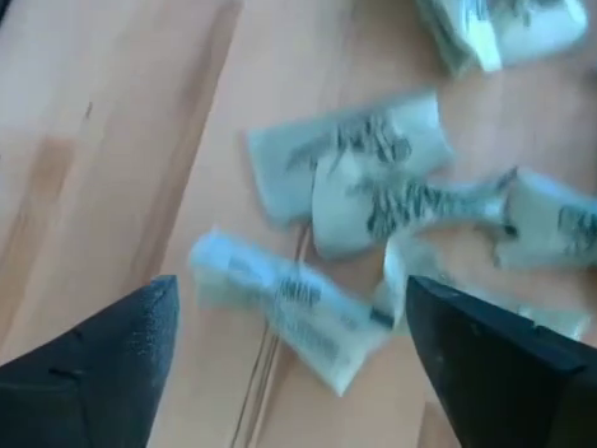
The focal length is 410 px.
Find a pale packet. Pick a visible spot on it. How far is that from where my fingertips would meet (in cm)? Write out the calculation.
Where the fingertips would meet: pixel (299, 290), depth: about 10.9 cm
Pale packet: pixel (559, 219), depth: about 11.7 cm
Forward = object depth - fingertip depth = 11.7 - 10.9 = 0.8 cm
Right of the fingertips: about 7.5 cm
Down from the fingertips: about -1.9 cm
Distance = sqrt(forward^2 + right^2 + down^2) = sqrt(0.8^2 + 7.5^2 + (-1.9)^2) = 7.8 cm
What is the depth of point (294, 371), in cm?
12.2
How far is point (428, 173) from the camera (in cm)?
12.7
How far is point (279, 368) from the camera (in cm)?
12.3
